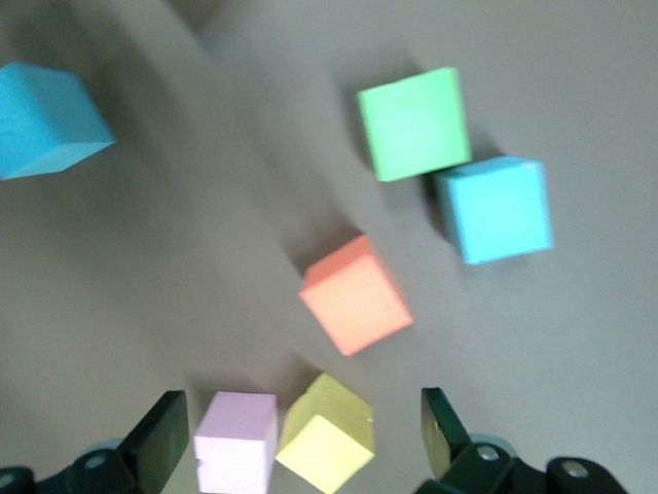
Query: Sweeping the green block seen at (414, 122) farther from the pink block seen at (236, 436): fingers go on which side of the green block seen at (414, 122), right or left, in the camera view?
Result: left
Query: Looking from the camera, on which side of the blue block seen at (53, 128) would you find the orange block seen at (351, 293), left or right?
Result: right
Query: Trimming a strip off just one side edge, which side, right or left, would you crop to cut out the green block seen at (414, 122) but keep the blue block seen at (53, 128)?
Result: right
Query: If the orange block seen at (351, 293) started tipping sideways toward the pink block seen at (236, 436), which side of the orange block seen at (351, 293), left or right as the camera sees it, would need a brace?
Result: left
